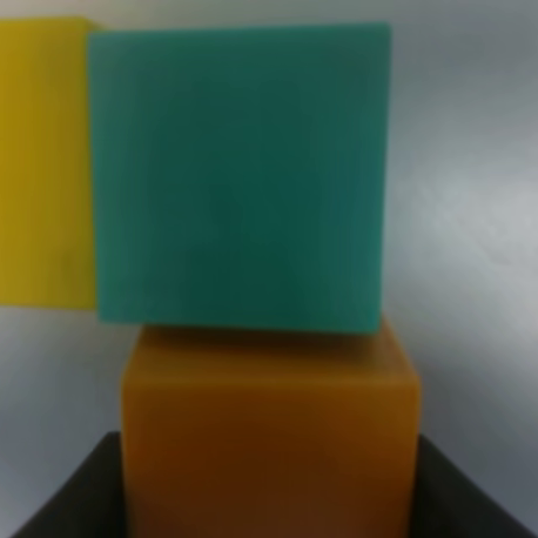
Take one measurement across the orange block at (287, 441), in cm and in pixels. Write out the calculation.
Real span: about 4.0 cm
Opposite edges: (121, 441), (416, 441)
Span in pixels = 416 - 121 = 295 px
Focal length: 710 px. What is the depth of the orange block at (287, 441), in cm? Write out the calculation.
Depth = focal length * real span / span in pixels = 710 * 4.0 / 295 = 9.6 cm
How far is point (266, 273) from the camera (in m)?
0.10
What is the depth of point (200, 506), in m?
0.10
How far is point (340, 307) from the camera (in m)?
0.10
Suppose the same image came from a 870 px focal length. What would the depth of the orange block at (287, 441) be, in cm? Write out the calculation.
Depth = focal length * real span / span in pixels = 870 * 4.0 / 295 = 11.8 cm
